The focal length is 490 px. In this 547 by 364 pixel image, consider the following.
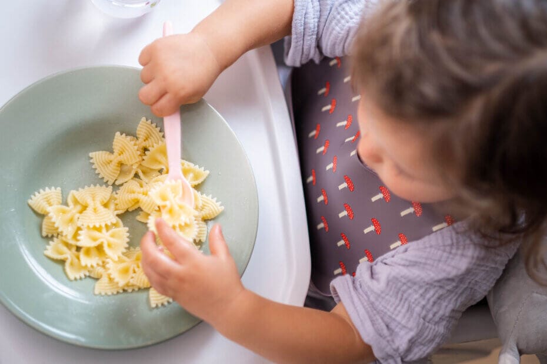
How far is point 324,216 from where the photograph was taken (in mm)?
768

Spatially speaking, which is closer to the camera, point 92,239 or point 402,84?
point 402,84

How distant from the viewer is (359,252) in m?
0.73

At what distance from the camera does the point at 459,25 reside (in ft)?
1.32

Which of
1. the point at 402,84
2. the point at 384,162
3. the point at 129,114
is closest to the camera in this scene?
the point at 402,84

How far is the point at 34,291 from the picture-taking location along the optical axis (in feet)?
1.85

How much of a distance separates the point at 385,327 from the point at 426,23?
1.19 ft

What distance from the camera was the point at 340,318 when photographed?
0.62m

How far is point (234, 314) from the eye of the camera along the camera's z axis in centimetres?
58

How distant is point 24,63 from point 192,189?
0.29m

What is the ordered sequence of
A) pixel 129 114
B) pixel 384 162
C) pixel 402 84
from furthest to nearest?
pixel 129 114
pixel 384 162
pixel 402 84

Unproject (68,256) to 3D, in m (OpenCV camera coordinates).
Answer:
(-0.25, 0.09, 0.59)

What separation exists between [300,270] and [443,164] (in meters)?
0.27

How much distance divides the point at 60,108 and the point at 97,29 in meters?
0.15

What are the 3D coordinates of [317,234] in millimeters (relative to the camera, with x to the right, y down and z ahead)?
(71, 85, 783)

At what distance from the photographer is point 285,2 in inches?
27.2

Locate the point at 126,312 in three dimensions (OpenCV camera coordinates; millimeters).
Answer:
(-175, 155, 579)

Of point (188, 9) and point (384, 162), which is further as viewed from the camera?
point (188, 9)

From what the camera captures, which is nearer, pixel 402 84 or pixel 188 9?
pixel 402 84

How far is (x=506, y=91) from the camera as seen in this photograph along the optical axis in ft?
1.30

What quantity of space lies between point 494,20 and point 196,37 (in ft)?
1.28

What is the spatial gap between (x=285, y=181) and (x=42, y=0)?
426 mm

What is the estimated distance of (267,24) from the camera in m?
0.69
